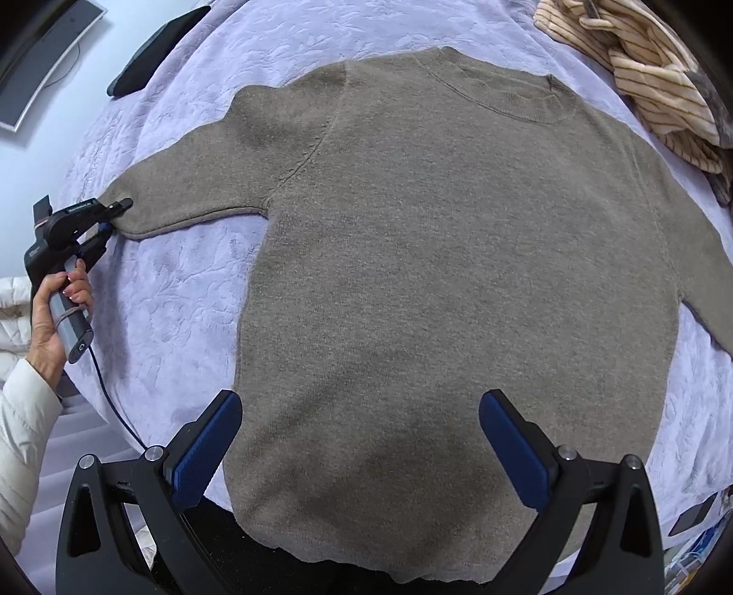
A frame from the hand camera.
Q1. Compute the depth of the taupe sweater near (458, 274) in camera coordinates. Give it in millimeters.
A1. roughly 188 mm

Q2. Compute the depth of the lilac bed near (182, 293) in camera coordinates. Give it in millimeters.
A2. roughly 243 mm

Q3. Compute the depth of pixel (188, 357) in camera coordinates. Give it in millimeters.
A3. roughly 235 mm

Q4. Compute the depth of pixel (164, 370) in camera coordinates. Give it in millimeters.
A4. roughly 239 mm

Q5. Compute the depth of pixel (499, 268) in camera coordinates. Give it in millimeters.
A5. roughly 182 mm

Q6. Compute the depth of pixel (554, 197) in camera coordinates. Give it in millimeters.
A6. roughly 172 mm

